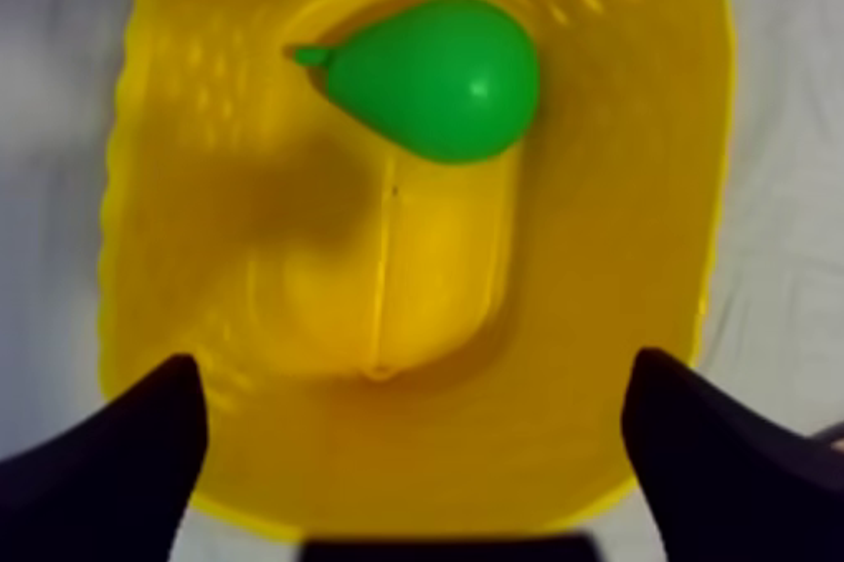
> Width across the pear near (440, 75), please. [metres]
Approx. 0.074 metres
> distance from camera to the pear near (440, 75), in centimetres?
Approx. 21.6 centimetres
